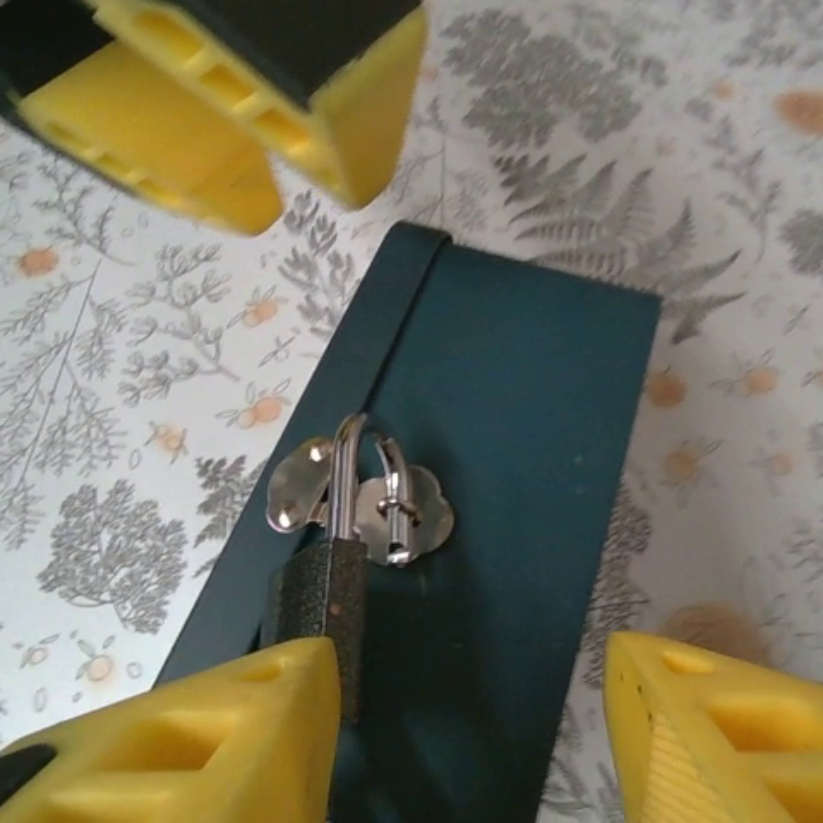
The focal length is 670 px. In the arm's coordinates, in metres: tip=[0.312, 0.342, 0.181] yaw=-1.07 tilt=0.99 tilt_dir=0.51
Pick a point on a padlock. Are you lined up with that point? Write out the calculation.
Padlock: at (324, 597)
Spot straight below the gripper: (475, 706)
Error right in the image ~ -0.023 m
Error up in the image ~ 0.012 m
Image right, in the arm's axes = (cos(yaw), sin(yaw)) = (cos(-1.07), sin(-1.07)) = (0.480, -0.877)
Image up, in the arm's axes = (-sin(yaw), cos(yaw)) = (0.877, 0.480)
Move = error right * image right + error up * image up = -0.023 * (0.480, -0.877) + 0.012 * (0.877, 0.480) = (-0.001, 0.026) m
New position = tip + move = (0.312, 0.342) + (-0.001, 0.026) = (0.311, 0.368) m
Distance to move = sqrt((-0.001)**2 + 0.026**2) = 0.026 m
Lined up (within 0.02 m)? 0.026 >= 0.02, so no
